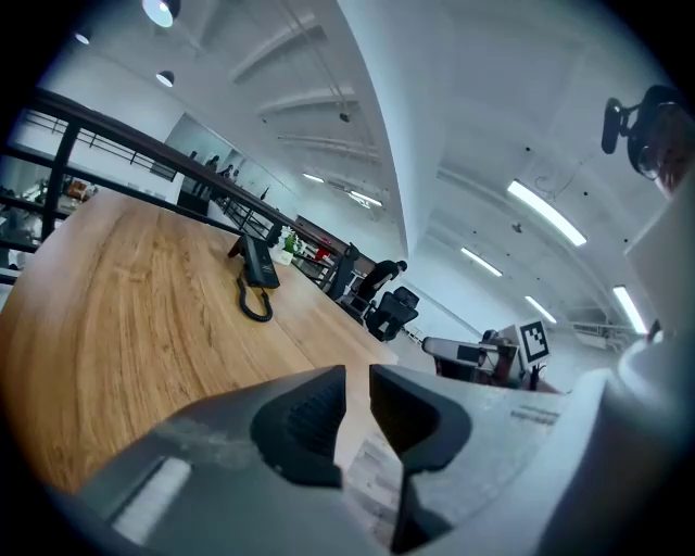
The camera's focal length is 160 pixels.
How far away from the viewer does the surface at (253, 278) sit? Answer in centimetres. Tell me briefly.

46 centimetres, roughly.

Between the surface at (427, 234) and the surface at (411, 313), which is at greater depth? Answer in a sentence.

The surface at (427, 234) is the more distant one.

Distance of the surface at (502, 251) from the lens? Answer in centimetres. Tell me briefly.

Roughly 332 centimetres from the viewpoint.

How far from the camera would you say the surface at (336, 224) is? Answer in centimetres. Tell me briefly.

554 centimetres from the camera.

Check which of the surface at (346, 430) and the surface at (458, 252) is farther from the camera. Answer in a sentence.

That would be the surface at (458, 252).

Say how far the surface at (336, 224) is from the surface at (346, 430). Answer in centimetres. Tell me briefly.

roughly 579 centimetres

